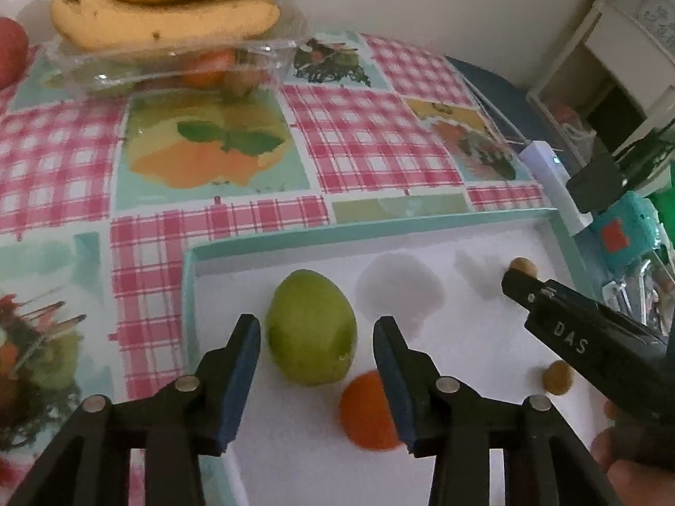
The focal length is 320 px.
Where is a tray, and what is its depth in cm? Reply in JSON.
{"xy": [295, 480], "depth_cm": 11.5}
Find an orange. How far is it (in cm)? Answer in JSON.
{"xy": [367, 423], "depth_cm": 11.2}
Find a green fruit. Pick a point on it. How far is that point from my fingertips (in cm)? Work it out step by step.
Where the fingertips would meet: pixel (312, 321), depth ≈ 13.1 cm
Green fruit: pixel (312, 326), depth ≈ 11.7 cm
Forward = object depth - fingertip depth = 11.7 - 13.1 = -1.4 cm
Right of the fingertips ≈ 0.0 cm
Down from the fingertips ≈ -0.2 cm
Straight-line distance = sqrt(forward^2 + right^2 + down^2) = sqrt((-1.4)^2 + 0.0^2 + (-0.2)^2) = 1.4 cm
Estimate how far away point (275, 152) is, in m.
0.196
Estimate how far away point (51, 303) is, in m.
0.120
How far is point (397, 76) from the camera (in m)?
0.305
